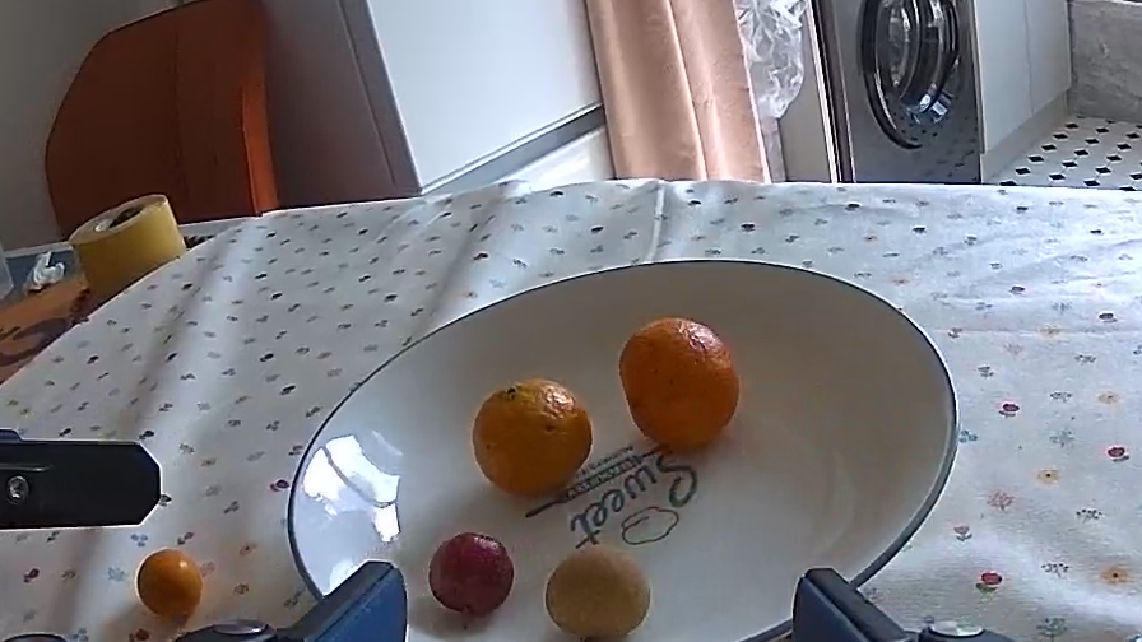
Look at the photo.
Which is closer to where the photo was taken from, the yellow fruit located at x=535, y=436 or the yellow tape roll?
The yellow fruit
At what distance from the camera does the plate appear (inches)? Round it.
12 inches
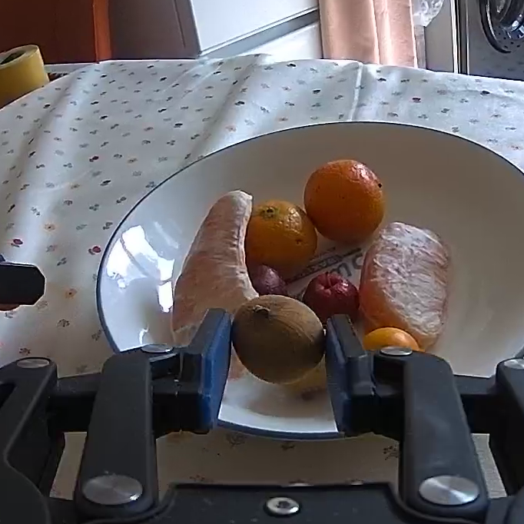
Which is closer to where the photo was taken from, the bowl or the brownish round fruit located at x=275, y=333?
The brownish round fruit
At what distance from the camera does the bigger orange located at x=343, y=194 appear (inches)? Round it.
11 inches
